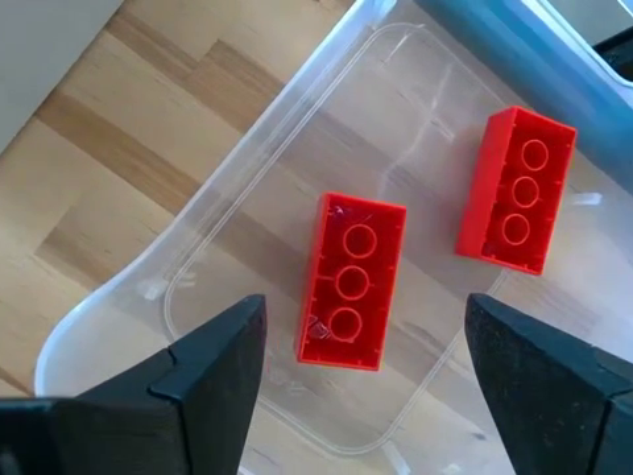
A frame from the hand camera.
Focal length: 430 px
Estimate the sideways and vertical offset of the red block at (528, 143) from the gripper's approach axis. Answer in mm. 72 mm right / 31 mm up.
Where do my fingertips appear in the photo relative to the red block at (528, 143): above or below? Below.
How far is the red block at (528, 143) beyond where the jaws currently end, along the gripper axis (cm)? 8.4 cm.
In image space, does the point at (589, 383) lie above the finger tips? No.
